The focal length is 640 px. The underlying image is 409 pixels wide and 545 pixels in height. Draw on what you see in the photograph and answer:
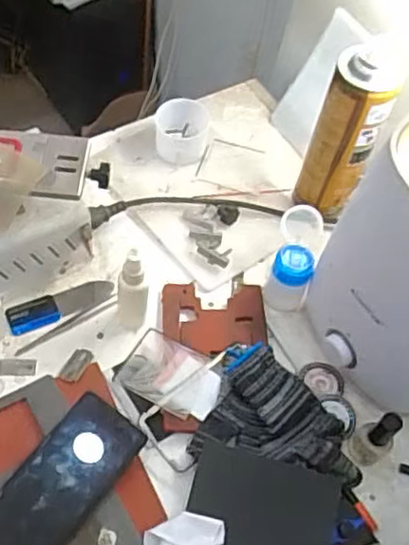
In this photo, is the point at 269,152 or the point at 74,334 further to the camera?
the point at 269,152

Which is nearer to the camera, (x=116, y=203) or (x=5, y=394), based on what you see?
(x=5, y=394)

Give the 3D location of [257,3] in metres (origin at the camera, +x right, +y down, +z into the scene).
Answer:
(0.097, -0.505, 1.250)

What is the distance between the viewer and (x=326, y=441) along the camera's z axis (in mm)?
598

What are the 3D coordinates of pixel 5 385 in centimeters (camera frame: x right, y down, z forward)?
(-20.0, 11.4, 62.7)

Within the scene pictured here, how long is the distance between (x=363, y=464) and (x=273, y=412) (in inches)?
3.82

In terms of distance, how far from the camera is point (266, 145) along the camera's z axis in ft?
2.729

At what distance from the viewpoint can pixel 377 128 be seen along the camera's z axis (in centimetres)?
66.4

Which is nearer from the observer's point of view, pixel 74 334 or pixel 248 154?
pixel 74 334

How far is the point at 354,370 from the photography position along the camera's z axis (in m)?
0.636

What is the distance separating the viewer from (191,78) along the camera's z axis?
1.501 metres

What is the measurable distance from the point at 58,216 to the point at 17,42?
122.0 centimetres

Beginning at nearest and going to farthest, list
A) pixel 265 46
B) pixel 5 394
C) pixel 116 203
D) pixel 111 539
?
1. pixel 111 539
2. pixel 5 394
3. pixel 116 203
4. pixel 265 46

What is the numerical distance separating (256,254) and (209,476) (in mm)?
263

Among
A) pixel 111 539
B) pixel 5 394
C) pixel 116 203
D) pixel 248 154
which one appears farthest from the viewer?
pixel 248 154

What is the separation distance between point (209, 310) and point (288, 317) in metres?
0.088

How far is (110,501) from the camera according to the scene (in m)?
0.567

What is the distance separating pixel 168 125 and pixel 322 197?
21.1 centimetres

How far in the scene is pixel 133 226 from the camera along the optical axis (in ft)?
2.433

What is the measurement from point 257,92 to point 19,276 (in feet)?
1.371

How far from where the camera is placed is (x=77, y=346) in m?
0.661

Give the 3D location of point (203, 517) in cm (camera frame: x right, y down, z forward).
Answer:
(-0.1, 21.4, 55.4)

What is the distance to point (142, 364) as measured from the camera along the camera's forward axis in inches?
25.28
